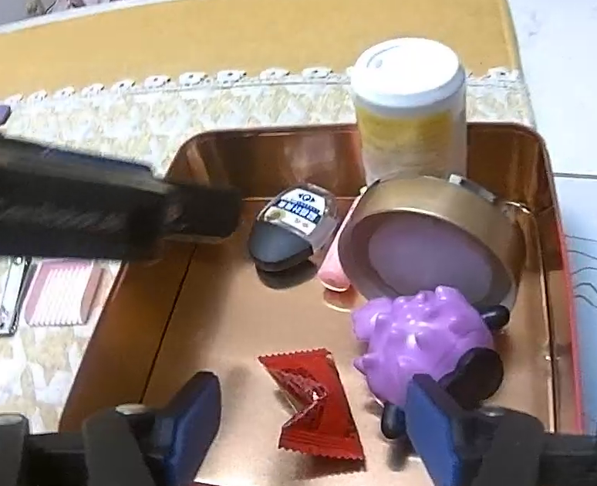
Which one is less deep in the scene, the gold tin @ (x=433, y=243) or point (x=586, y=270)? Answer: Closer: the gold tin @ (x=433, y=243)
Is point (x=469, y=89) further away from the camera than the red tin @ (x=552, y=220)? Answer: yes
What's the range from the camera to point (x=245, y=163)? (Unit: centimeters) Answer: Roughly 31.1 cm from the viewpoint.
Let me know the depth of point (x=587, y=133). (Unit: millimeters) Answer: It's roughly 339 mm from the lens.
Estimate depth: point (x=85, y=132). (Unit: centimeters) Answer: That's 44.6 cm.
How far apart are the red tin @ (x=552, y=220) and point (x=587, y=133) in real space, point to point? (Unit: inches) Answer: About 6.3 in.
